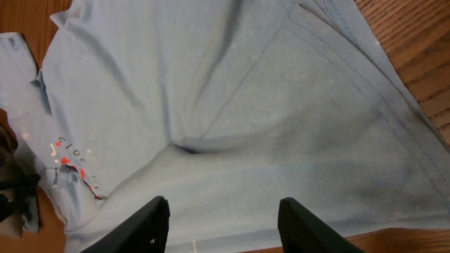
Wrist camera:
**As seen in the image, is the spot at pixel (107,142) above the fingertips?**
yes

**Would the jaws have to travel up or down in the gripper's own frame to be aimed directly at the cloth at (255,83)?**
up

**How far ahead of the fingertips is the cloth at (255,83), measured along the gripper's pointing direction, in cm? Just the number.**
11

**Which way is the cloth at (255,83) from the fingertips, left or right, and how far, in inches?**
right: 1

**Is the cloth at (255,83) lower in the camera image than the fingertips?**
no

